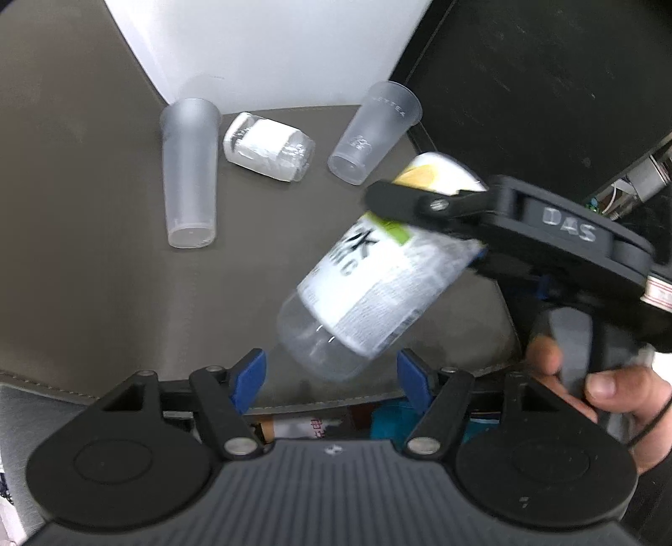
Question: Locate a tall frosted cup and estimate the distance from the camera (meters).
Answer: <191, 172>, 0.303 m

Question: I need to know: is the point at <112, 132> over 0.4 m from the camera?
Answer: Nope.

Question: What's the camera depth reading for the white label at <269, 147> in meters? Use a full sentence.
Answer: The camera's distance to the white label at <269, 147> comes out to 0.327 m.

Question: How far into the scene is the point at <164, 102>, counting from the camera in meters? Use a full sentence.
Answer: From the look of it, the point at <164, 102> is 0.344 m from the camera.

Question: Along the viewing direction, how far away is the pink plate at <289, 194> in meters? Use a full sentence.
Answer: This image doesn't seem to have a pink plate in it.

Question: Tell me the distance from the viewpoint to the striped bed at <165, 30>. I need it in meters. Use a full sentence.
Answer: No striped bed in view, so I can't say.

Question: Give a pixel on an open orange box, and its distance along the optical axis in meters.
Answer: I don't see an open orange box.

